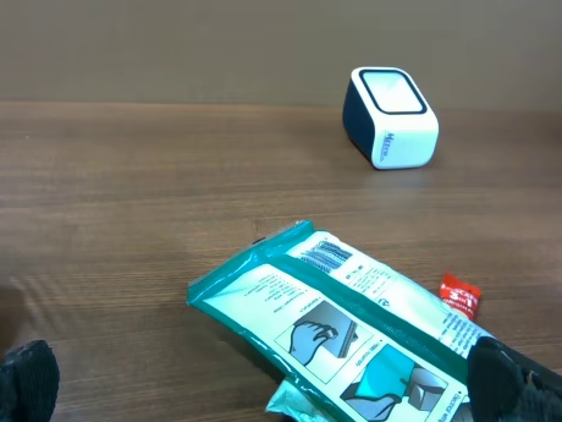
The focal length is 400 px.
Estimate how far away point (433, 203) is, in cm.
44.2
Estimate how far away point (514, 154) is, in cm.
56.2
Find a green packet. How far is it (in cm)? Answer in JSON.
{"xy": [375, 372], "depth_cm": 21.8}
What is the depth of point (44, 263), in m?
0.320
